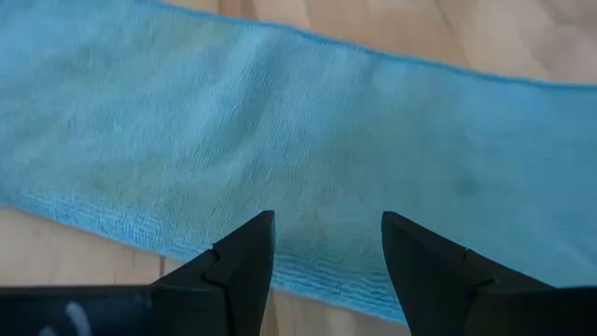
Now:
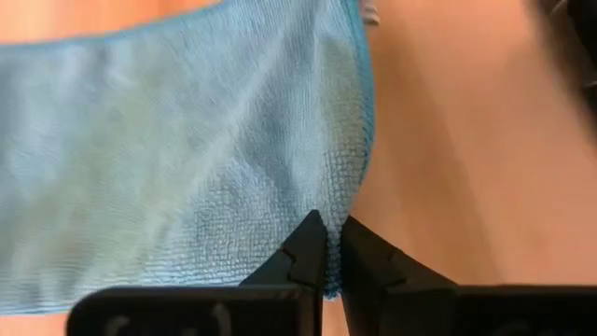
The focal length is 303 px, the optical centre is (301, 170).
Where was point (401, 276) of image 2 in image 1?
on the gripper
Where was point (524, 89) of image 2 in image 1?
out of view
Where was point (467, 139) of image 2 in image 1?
out of view
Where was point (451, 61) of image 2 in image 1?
out of view
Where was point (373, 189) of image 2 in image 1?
out of view
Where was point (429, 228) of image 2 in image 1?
out of view
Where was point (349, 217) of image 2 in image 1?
on the gripper
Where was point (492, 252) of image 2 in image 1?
out of view
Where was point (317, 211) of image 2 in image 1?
on the gripper
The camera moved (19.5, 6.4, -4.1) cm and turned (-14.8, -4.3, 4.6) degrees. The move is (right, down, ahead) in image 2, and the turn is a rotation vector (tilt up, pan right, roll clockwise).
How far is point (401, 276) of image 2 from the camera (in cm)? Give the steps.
Same point in image 1: it moves with the camera, so can't triangulate
Estimated depth: about 6.1 cm
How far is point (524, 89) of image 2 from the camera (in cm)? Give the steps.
Same point in image 1: out of view, so can't triangulate
Estimated depth: about 14.6 cm
